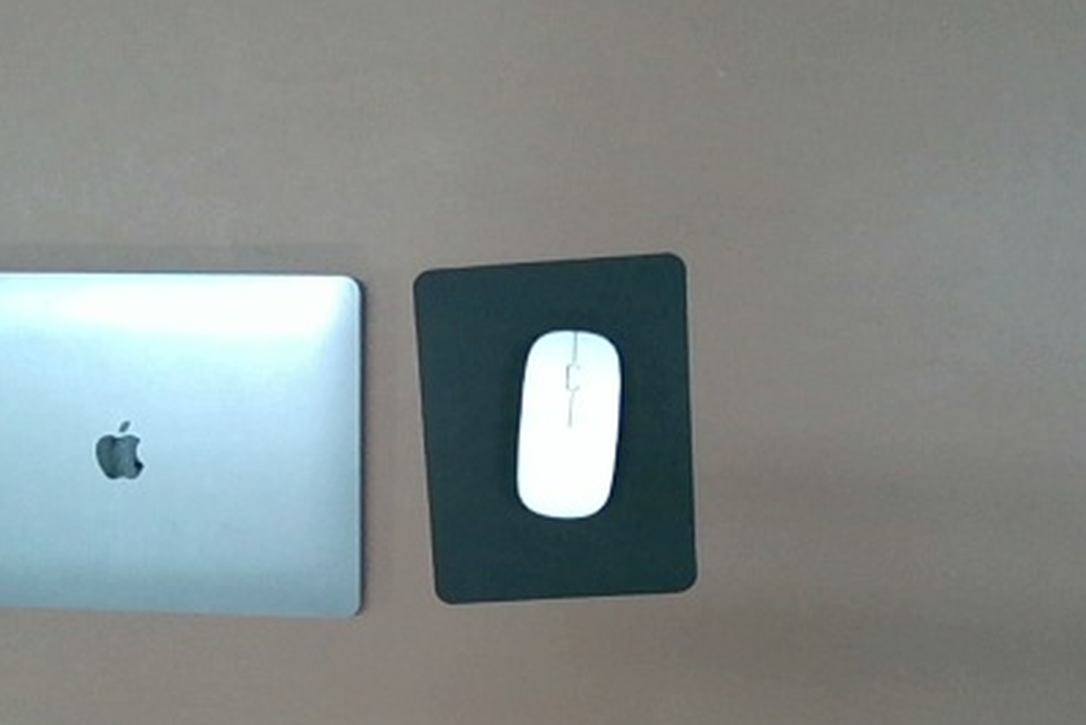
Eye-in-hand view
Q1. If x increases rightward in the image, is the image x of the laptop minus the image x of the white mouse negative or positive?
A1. negative

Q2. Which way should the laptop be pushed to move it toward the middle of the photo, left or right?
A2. right

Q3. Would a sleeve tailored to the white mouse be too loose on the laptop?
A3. no

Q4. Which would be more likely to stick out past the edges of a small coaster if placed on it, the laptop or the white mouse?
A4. the laptop

